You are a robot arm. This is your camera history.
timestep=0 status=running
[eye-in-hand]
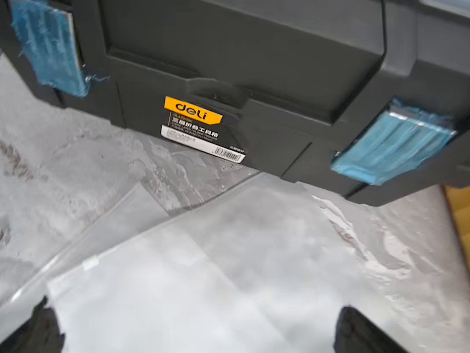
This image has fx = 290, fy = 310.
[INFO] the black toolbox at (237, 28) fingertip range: 14 cm.
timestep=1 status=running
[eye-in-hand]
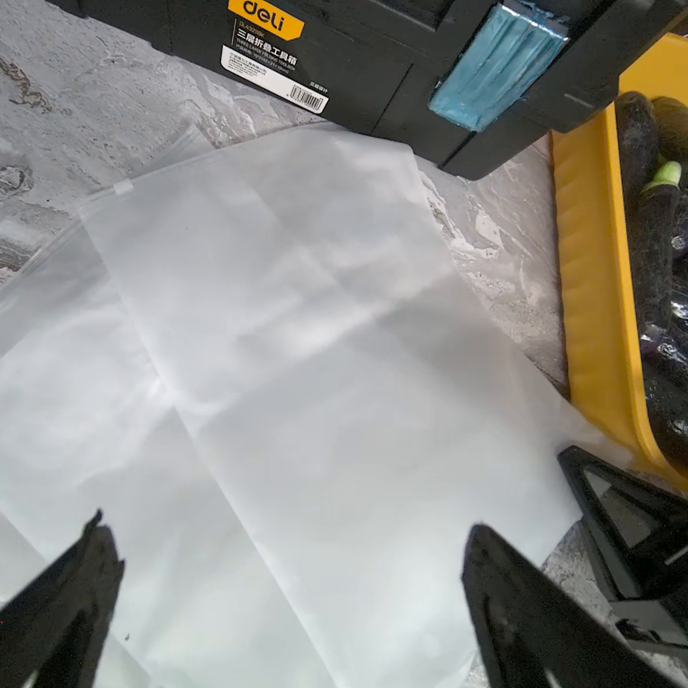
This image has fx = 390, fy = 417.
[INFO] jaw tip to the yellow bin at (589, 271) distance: 33 cm.
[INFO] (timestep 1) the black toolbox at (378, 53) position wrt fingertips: Right 5 cm, up 12 cm, forward 23 cm.
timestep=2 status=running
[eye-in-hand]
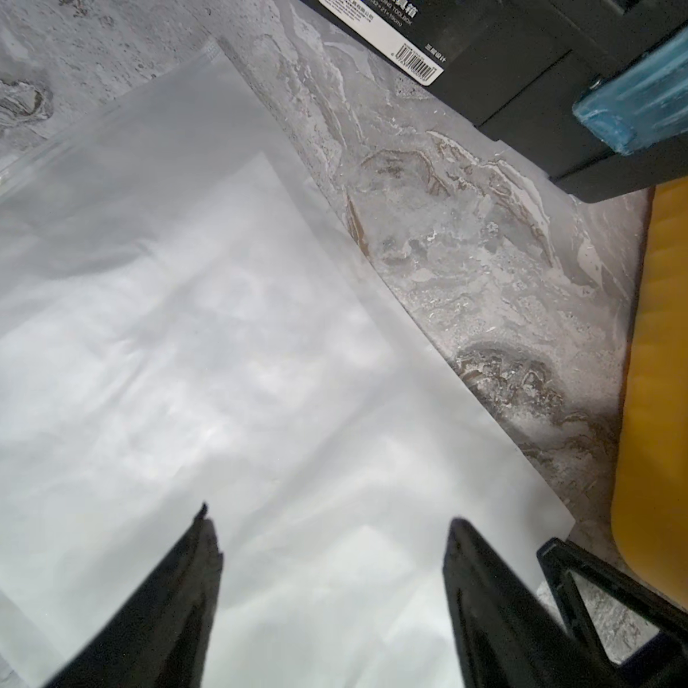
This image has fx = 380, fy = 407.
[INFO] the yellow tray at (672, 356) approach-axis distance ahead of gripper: 16 cm.
